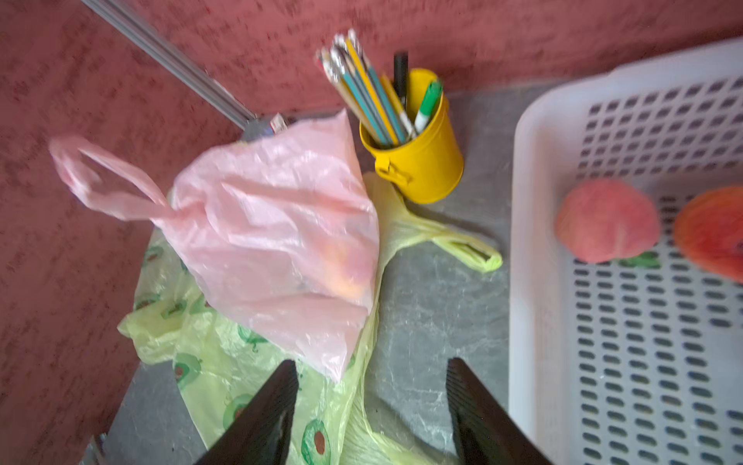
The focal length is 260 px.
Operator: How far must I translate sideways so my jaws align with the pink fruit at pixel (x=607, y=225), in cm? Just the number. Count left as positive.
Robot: -18.0
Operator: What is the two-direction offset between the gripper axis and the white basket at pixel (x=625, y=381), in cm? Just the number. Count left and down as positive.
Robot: [-20.4, 10.6]
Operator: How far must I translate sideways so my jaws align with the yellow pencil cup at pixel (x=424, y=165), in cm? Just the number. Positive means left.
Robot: -5.9
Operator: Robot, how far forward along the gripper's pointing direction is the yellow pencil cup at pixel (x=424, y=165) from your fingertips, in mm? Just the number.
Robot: 217
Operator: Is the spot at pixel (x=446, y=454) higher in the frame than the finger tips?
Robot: no
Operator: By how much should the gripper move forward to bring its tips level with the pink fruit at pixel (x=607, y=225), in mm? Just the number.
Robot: 115
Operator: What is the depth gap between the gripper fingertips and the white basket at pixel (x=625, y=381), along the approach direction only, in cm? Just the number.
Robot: 7.3
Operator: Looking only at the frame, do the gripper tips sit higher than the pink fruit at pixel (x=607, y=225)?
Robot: no
